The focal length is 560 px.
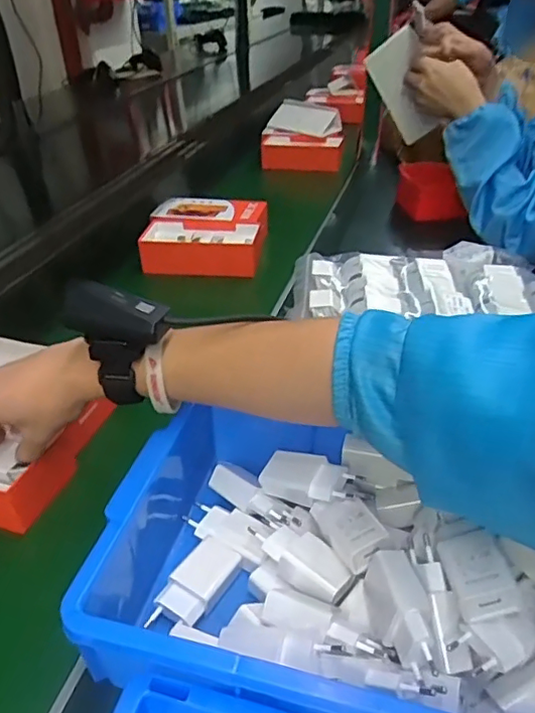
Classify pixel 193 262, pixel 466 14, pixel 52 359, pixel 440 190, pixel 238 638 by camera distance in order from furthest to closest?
pixel 466 14 → pixel 440 190 → pixel 193 262 → pixel 52 359 → pixel 238 638

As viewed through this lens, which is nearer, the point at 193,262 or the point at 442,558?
the point at 442,558

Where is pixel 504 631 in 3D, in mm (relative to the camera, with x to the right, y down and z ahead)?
(140, 163, 323)

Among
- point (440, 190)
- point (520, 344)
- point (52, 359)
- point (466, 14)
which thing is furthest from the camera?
point (466, 14)

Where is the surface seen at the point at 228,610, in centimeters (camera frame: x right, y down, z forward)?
(-2.9, 18.9, 40.2)

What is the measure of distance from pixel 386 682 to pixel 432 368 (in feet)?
0.579

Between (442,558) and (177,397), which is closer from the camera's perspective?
(442,558)

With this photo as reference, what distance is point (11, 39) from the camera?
1.439 metres

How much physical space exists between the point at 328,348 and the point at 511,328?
11.2 cm

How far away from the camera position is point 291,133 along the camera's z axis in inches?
51.50

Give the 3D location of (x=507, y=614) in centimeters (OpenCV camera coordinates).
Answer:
(14.0, 15.2, 32.0)

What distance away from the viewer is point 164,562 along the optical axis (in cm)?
44.2

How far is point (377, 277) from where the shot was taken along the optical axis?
2.056ft

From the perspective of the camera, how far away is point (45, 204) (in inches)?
64.30

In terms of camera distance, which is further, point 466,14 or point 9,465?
point 466,14

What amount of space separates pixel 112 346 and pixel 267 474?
159 millimetres

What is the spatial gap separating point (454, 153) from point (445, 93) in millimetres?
91

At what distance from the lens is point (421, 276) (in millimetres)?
635

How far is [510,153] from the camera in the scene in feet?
2.719

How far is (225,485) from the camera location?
465 millimetres

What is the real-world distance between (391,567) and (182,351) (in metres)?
0.202

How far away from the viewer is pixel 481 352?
30.1cm

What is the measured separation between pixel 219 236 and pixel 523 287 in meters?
0.452
